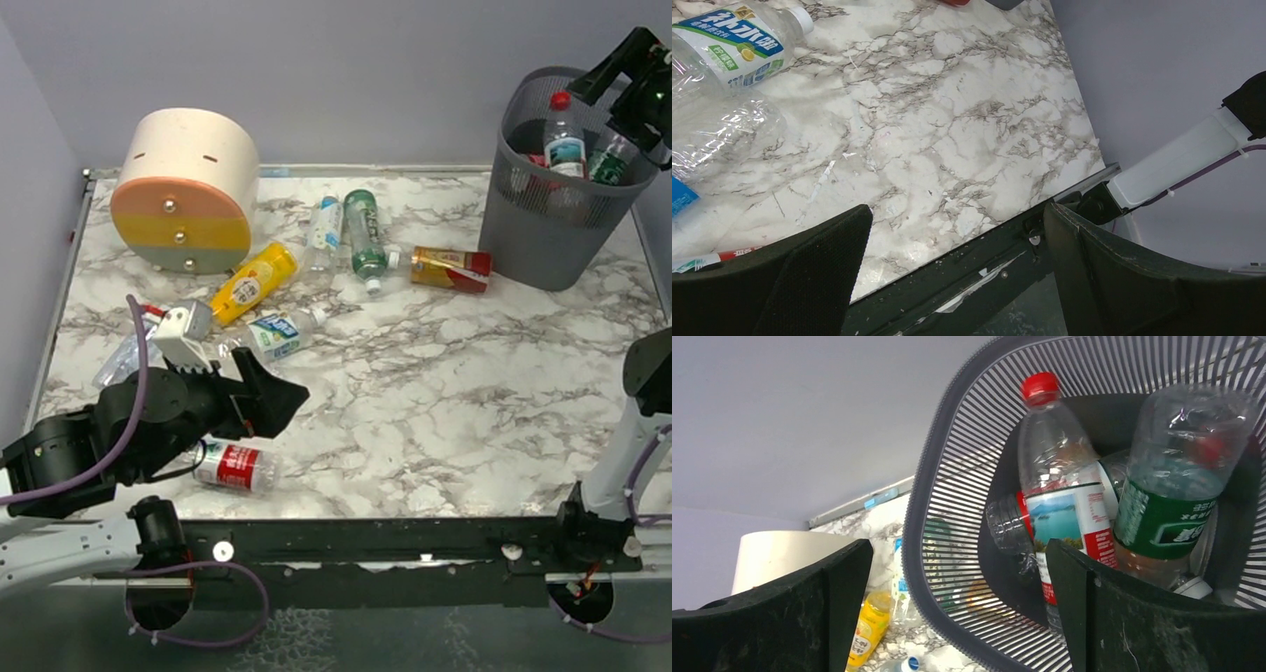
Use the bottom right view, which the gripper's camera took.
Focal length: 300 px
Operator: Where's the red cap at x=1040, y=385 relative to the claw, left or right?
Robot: right
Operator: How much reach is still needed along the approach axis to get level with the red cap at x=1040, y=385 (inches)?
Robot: about 6.2 inches
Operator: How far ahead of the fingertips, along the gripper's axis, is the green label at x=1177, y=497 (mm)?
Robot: about 62 millimetres
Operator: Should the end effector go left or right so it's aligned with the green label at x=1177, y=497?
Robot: right
